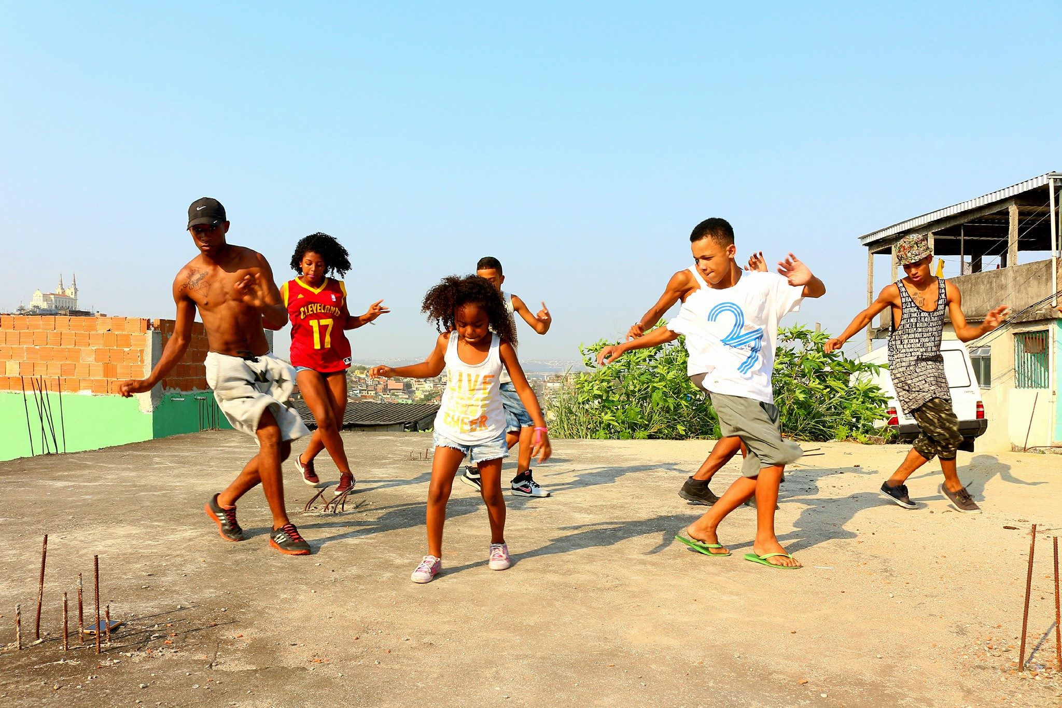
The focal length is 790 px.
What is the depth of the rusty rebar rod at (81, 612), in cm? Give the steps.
Edge pixels: (79, 573), (81, 643)
True span ≈ 26.8 cm
Apparent span = √((81 − 79)² + (643 − 573)²) = 70 px
Distance = focal length × true span ÷ apparent span = 790 × 26.8 ÷ 70 = 302.5 cm
